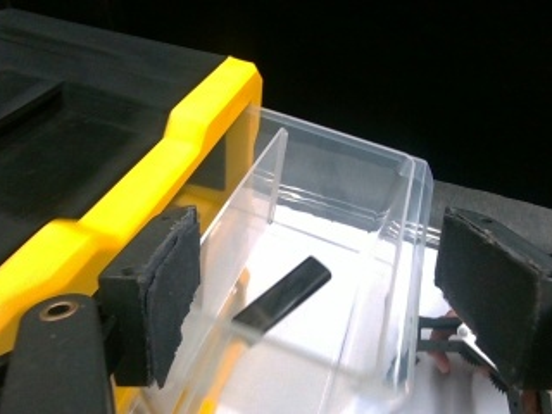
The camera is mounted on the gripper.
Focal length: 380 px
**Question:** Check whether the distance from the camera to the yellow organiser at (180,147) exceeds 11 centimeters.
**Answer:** yep

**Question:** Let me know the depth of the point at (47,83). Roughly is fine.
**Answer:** approximately 16 centimeters

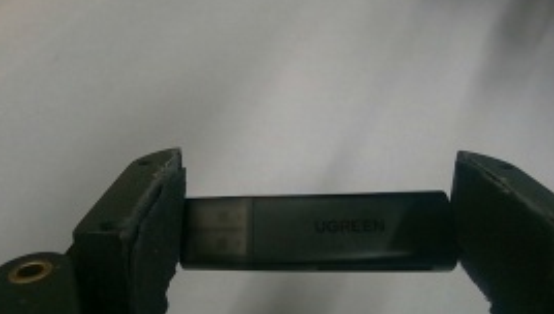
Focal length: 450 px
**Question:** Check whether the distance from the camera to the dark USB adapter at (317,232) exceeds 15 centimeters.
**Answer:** nope

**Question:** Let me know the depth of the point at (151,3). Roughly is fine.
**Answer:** approximately 21 centimeters

